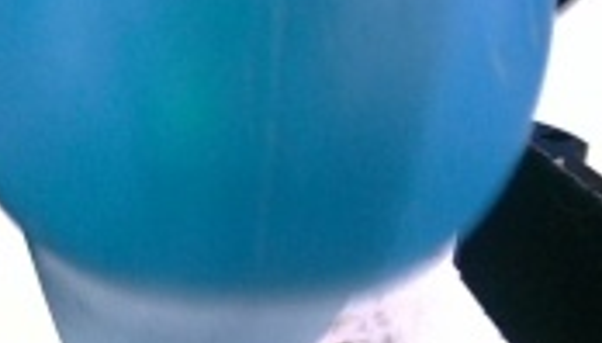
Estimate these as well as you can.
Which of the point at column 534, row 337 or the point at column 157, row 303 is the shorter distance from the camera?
The point at column 157, row 303 is closest.
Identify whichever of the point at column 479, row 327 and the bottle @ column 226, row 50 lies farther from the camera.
Looks like the point at column 479, row 327.
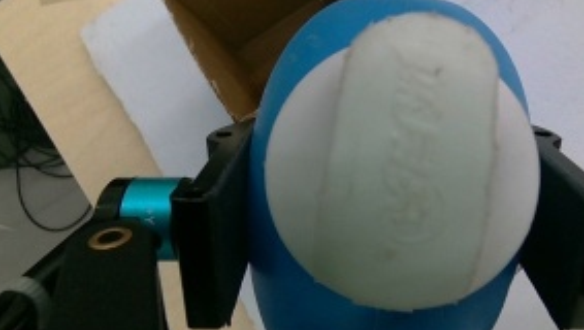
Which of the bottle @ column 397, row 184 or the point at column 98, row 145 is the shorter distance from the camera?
The bottle @ column 397, row 184 is closest.
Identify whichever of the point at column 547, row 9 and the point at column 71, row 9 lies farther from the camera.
Looks like the point at column 71, row 9.
